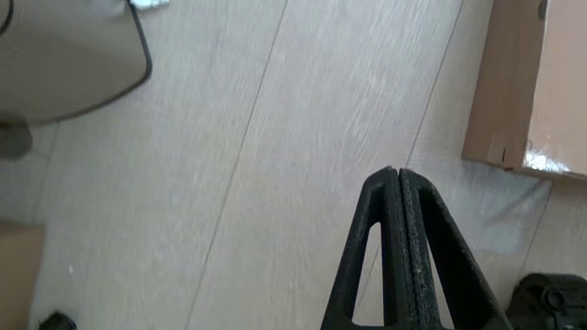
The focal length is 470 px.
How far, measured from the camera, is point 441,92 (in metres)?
0.586

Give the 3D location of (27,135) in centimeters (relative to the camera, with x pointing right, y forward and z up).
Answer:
(-32.3, 63.0, 3.3)

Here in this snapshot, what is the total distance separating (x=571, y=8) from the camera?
441mm

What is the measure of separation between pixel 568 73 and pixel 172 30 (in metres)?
0.443

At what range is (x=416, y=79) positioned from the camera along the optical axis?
585mm

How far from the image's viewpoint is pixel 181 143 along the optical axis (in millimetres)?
619

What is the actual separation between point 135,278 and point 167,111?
227 mm

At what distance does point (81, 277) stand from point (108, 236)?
0.218 ft

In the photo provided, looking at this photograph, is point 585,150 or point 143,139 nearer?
point 585,150

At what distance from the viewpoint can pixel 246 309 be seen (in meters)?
0.634

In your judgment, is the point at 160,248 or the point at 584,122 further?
the point at 160,248

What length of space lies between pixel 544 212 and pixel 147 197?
1.715ft

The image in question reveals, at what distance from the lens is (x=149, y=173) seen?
0.629 metres

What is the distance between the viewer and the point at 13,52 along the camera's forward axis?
14.63 inches

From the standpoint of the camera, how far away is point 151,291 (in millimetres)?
651

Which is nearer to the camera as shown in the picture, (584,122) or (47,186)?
(584,122)

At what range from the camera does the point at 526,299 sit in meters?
0.558

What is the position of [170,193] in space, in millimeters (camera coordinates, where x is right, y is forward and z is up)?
(-156, 630, -38)

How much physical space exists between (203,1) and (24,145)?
0.934ft

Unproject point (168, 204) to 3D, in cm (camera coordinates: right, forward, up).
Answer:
(-15.8, 63.2, -5.2)

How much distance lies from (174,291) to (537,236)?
1.628ft
